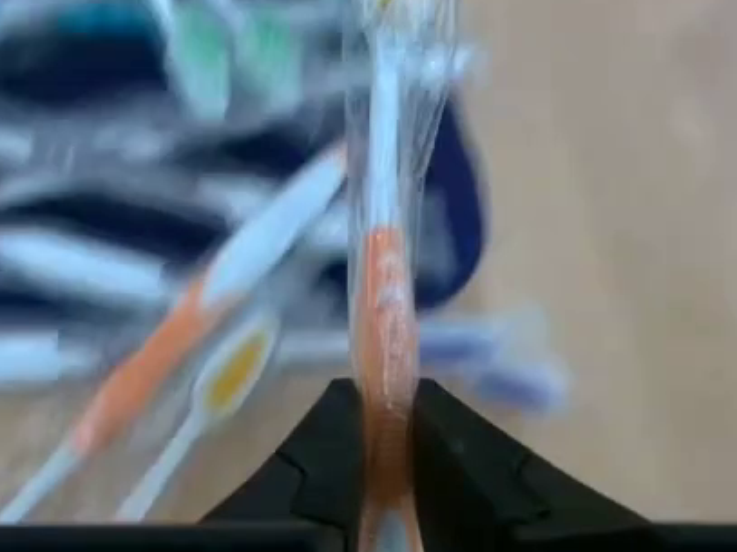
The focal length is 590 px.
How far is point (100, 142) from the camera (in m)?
0.179
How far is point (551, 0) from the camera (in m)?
0.239
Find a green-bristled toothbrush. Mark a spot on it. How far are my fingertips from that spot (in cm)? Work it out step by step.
Where the fingertips would meet: at (377, 402), depth ~ 10.9 cm
Green-bristled toothbrush: at (196, 46), depth ~ 19.6 cm
Forward = object depth - fingertip depth = 19.6 - 10.9 = 8.7 cm
Right of the fingertips ~ -5.2 cm
Down from the fingertips ~ -10.5 cm
Total distance = sqrt(forward**2 + right**2 + down**2) = sqrt(8.7**2 + (-5.2)**2 + (-10.5)**2) = 14.6 cm
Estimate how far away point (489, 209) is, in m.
0.205
